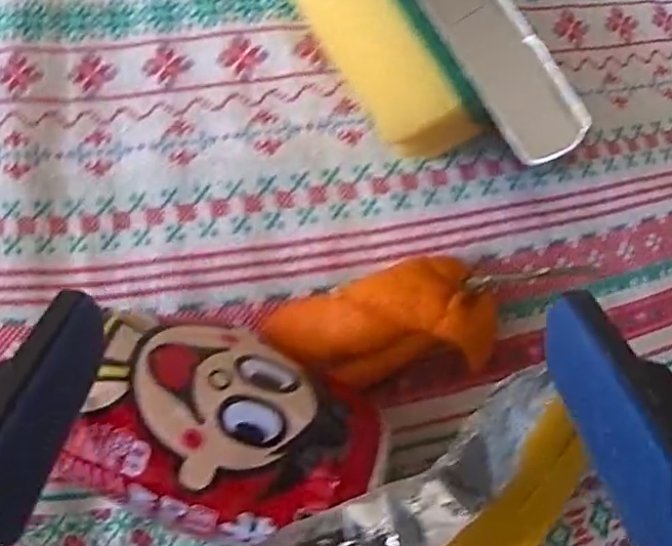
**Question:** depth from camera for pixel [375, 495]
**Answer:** About 143 millimeters

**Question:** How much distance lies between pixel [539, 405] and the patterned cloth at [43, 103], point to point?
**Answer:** About 183 millimeters

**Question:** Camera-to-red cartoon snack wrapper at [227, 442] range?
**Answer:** About 147 millimeters

